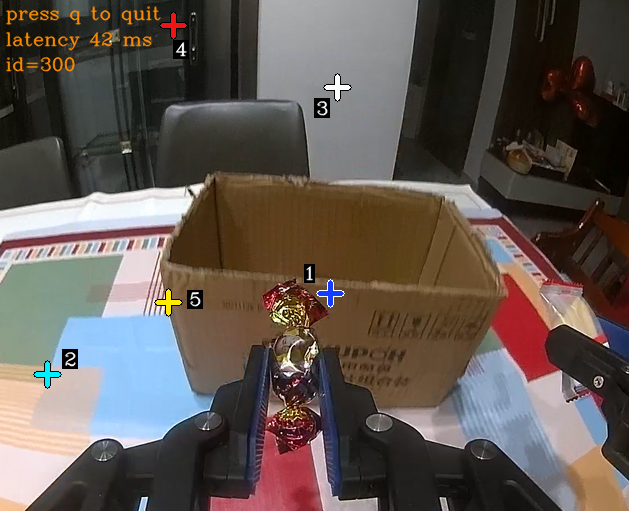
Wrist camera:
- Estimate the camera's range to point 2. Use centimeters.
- It's about 26.9 centimetres away.
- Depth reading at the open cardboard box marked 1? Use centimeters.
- Depth: 20.3 centimetres.
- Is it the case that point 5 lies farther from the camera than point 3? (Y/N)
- N.
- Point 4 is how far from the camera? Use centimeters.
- I'd say 104.4 centimetres.
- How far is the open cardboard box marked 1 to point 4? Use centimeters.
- That's roughly 136.8 centimetres.
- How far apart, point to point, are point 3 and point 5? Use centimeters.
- Roughly 122.1 centimetres.
